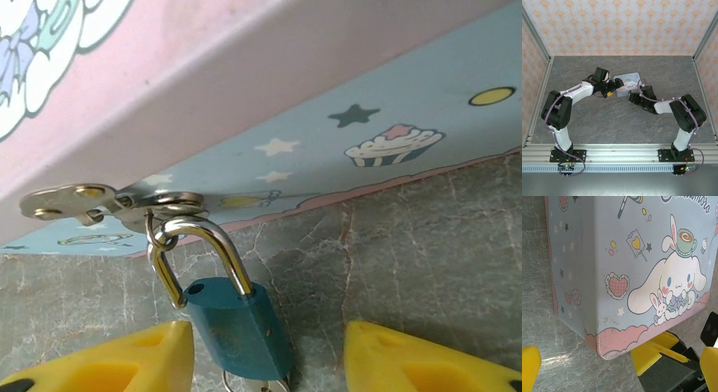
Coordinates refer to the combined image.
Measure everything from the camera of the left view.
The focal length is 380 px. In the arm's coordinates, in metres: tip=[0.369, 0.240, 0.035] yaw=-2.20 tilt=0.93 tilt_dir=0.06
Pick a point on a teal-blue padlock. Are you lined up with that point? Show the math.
Teal-blue padlock: at (241, 331)
Spot straight below the gripper: (270, 339)
Offset right in the image ~ -0.006 m
Offset up in the image ~ 0.002 m
Image right, in the arm's axes = (cos(yaw), sin(yaw)) = (cos(-2.20), sin(-2.20)) = (-0.589, -0.808)
Image up, in the arm's axes = (-sin(yaw), cos(yaw)) = (0.808, -0.589)
Move = offset right * image right + offset up * image up = -0.006 * (-0.589, -0.808) + 0.002 * (0.808, -0.589) = (0.005, 0.004) m
New position = tip + move = (0.369, 0.240) + (0.005, 0.004) = (0.374, 0.244) m
Length of the move = sqrt(0.005**2 + 0.004**2) = 0.006 m
Lined up (within 0.02 m)? 0.006 < 0.02, so yes
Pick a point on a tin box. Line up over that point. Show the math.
Tin box: at (363, 51)
Spot straight below the gripper: (270, 339)
Offset right in the image ~ 0.049 m
Offset up in the image ~ 0.037 m
Image right, in the arm's axes = (cos(yaw), sin(yaw)) = (cos(-2.20), sin(-2.20)) = (-0.589, -0.808)
Image up, in the arm's axes = (-sin(yaw), cos(yaw)) = (0.808, -0.589)
Move = offset right * image right + offset up * image up = 0.049 * (-0.589, -0.808) + 0.037 * (0.808, -0.589) = (0.001, -0.061) m
New position = tip + move = (0.369, 0.240) + (0.001, -0.061) = (0.370, 0.179) m
Length of the move = sqrt(0.001**2 + (-0.061)**2) = 0.061 m
Lined up before moving (within 0.02 m)? 0.061 >= 0.02, so no
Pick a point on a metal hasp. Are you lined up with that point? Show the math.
Metal hasp: at (147, 201)
Spot straight below the gripper: (270, 339)
Offset right in the image ~ -0.005 m
Offset up in the image ~ 0.029 m
Image right, in the arm's axes = (cos(yaw), sin(yaw)) = (cos(-2.20), sin(-2.20)) = (-0.589, -0.808)
Image up, in the arm's axes = (-sin(yaw), cos(yaw)) = (0.808, -0.589)
Move = offset right * image right + offset up * image up = -0.005 * (-0.589, -0.808) + 0.029 * (0.808, -0.589) = (0.026, -0.013) m
New position = tip + move = (0.369, 0.240) + (0.026, -0.013) = (0.395, 0.227) m
Length of the move = sqrt(0.026**2 + (-0.013)**2) = 0.029 m
Lined up (within 0.02 m)? 0.029 >= 0.02, so no
